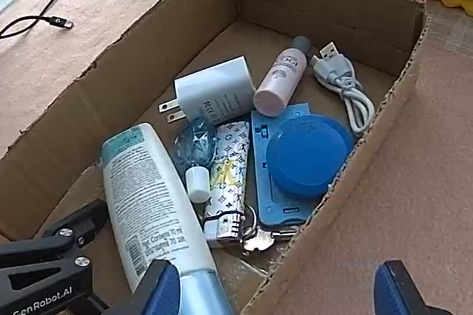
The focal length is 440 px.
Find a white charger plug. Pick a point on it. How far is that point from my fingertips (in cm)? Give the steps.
Where the fingertips would meet: pixel (279, 278), depth ≈ 12.9 cm
White charger plug: pixel (210, 94), depth ≈ 25.8 cm
Forward = object depth − fingertip depth = 25.8 − 12.9 = 12.9 cm
Right of the fingertips ≈ -4.0 cm
Down from the fingertips ≈ -7.4 cm
Straight-line distance = √(forward² + right² + down²) = √(12.9² + (-4.0)² + (-7.4)²) = 15.4 cm
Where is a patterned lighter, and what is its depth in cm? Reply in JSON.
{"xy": [228, 186], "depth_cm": 24.3}
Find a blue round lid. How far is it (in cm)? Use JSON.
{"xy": [306, 151], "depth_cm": 23.9}
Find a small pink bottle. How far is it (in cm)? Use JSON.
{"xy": [284, 80], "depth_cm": 26.1}
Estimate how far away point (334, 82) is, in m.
0.273
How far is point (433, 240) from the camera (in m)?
0.228
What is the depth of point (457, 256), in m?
0.221
